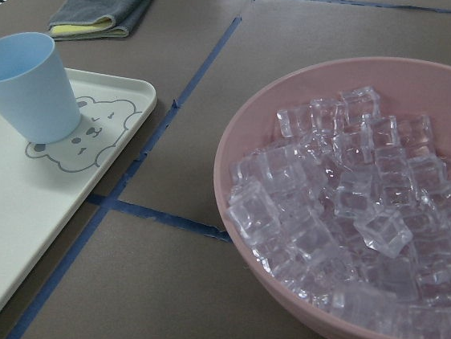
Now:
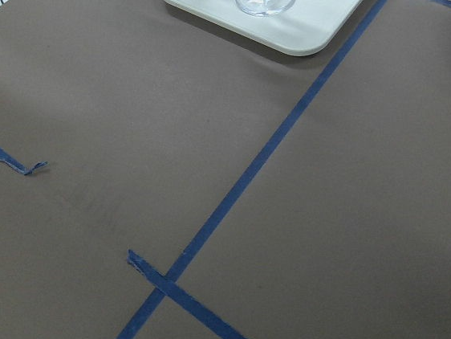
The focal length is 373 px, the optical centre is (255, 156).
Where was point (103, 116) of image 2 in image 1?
out of view
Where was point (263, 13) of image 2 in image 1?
out of view
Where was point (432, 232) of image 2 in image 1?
out of view
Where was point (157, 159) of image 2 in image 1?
out of view
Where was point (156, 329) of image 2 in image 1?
out of view
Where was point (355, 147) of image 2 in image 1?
out of view
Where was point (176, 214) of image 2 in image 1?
out of view
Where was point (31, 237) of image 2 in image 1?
out of view
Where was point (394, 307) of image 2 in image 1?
out of view
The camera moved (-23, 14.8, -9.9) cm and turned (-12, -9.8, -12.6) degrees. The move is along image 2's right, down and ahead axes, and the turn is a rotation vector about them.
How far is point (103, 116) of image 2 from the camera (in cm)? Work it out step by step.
Match in image 1: out of view, so can't triangulate
Depth by eye ≈ 36.2 cm
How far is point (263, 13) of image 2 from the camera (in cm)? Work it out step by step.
Match in image 1: out of view, so can't triangulate
Depth by eye ≈ 41.8 cm
